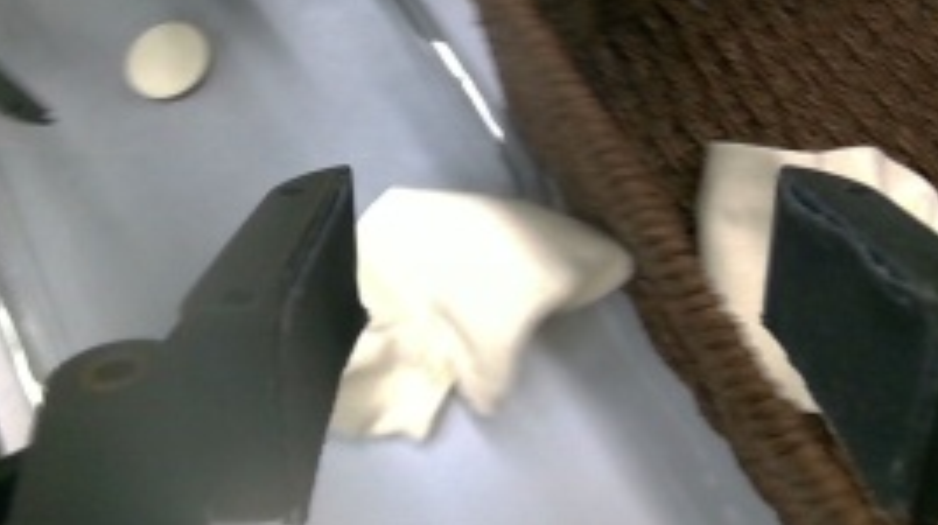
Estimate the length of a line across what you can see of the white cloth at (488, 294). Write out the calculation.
Actual span ≈ 7.3 cm
Edges: (474, 408), (501, 199)
Span in the image = √((501 - 474)² + (408 - 199)²) = 211 px
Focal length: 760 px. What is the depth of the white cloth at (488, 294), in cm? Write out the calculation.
Depth = focal length × actual span / span in the image = 760 × 7.3 / 211 = 26.3 cm
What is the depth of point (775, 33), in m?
0.298
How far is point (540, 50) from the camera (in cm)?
17.8
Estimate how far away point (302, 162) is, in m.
0.302
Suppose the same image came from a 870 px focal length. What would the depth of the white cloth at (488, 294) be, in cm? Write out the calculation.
Depth = focal length × actual span / span in the image = 870 × 7.3 / 211 = 30.1 cm
